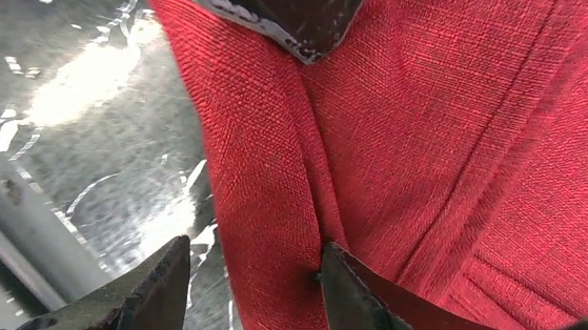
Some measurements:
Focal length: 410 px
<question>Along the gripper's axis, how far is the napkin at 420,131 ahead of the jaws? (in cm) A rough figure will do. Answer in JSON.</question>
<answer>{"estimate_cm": 3}</answer>
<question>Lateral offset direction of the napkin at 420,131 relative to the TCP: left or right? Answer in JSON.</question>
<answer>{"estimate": "right"}</answer>
